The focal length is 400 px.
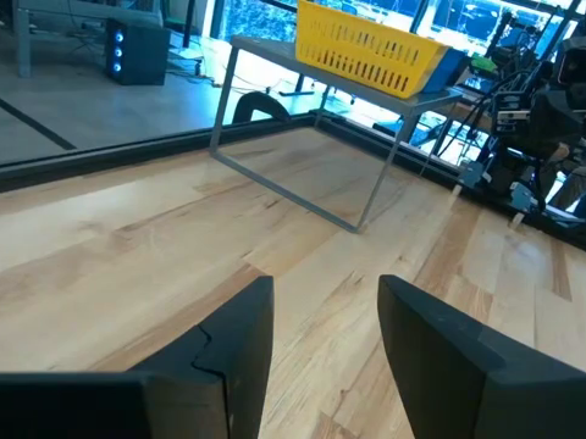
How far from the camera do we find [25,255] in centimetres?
28.4

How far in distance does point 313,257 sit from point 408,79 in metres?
0.19

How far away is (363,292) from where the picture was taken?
0.36m

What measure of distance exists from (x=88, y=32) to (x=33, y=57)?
559mm

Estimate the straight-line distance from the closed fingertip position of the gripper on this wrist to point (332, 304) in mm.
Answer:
232

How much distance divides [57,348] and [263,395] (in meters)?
0.20

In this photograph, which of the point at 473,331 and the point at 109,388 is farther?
the point at 473,331

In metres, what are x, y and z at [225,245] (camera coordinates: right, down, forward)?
(-0.062, 0.024, 0.365)

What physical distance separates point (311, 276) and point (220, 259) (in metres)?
0.08

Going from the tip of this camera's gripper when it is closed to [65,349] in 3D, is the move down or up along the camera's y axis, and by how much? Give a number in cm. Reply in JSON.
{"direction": "down", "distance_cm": 5.7}

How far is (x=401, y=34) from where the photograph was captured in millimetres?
359

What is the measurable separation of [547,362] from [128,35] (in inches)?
154.34

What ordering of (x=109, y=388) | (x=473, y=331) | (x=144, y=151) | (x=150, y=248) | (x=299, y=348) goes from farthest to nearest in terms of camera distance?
(x=144, y=151)
(x=150, y=248)
(x=299, y=348)
(x=473, y=331)
(x=109, y=388)

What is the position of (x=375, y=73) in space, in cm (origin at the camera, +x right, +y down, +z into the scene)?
(8.1, -14.3, 38.7)

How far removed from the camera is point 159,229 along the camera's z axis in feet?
1.17

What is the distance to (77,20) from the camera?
11.660 ft

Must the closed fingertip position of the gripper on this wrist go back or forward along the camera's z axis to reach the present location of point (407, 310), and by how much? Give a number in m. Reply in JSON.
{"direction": "back", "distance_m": 0.025}

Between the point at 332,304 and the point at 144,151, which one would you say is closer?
the point at 332,304

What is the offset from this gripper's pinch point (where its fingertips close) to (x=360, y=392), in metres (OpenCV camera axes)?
(0.035, 0.096, 0.155)

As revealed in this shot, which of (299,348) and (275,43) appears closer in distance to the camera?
(299,348)

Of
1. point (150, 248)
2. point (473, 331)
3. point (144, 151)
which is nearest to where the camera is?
point (473, 331)

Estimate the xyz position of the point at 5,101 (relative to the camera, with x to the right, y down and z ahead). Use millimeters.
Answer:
(-1841, -754, 2517)

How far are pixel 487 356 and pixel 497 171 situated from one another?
680 mm

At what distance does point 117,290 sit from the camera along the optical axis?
11.08 inches

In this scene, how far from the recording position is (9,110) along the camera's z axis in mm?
2431

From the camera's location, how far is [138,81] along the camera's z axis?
3616mm

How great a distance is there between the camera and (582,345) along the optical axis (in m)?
0.39
